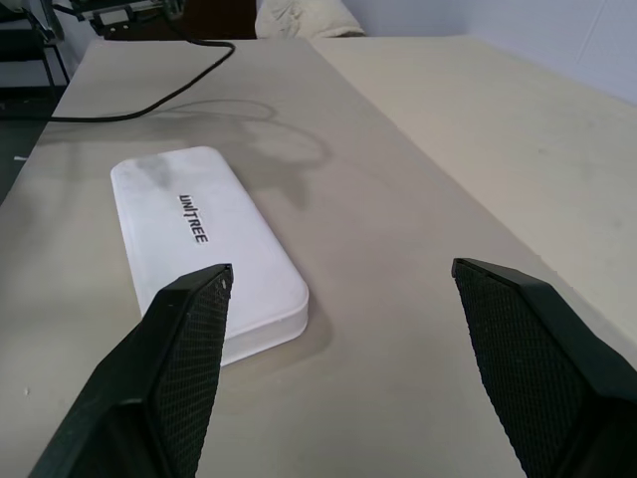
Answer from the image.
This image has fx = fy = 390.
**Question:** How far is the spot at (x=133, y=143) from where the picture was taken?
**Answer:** 35.2 centimetres

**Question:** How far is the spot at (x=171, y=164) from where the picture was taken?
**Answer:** 29.2 centimetres

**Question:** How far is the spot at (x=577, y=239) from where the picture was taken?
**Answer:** 28.4 centimetres

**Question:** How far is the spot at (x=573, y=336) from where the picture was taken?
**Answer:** 6.4 centimetres

